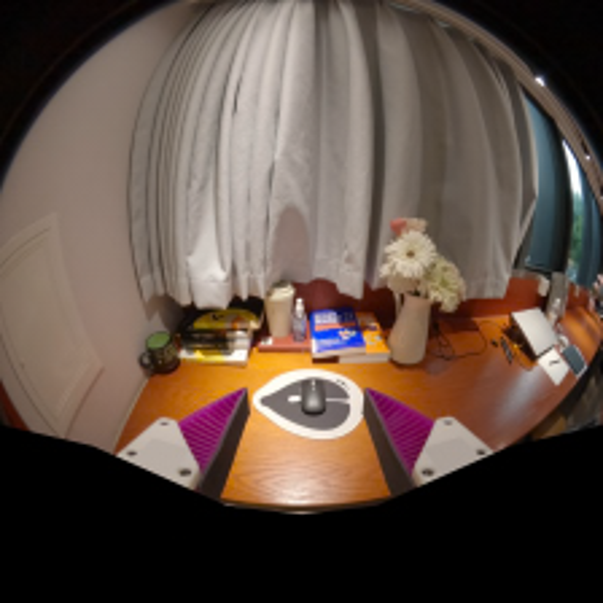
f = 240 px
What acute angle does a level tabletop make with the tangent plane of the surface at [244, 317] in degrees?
3
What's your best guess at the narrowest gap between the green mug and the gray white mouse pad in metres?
0.252
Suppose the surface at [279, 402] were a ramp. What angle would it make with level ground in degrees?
0
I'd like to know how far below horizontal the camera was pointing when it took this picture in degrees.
29
